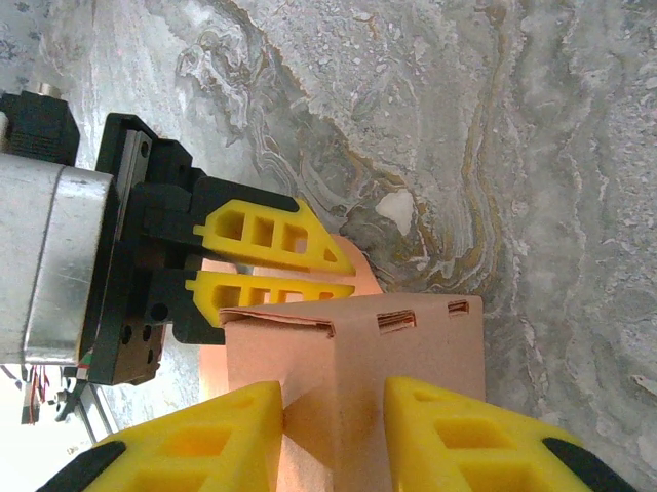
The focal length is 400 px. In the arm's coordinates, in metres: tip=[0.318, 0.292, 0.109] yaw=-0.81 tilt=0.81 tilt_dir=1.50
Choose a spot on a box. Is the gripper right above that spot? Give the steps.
Box: at (412, 347)
Going straight down, the gripper lands at: (334, 398)
Gap right in the image ≈ 0.008 m
Gap up in the image ≈ 0.009 m
Image right, in the arm's axes = (cos(yaw), sin(yaw)) = (cos(-0.81), sin(-0.81)) = (0.689, -0.724)
Image up, in the arm's axes = (-sin(yaw), cos(yaw)) = (0.724, 0.689)
Move = gap right × image right + gap up × image up = 0.008 × (0.689, -0.724) + 0.009 × (0.724, 0.689) = (0.012, 0.000) m
New position = tip + move = (0.318, 0.292) + (0.012, 0.000) = (0.330, 0.292) m
Distance to move = √(0.012² + 0.000²) = 0.012 m
Lined up (within 0.02 m)? 0.012 < 0.02, so yes
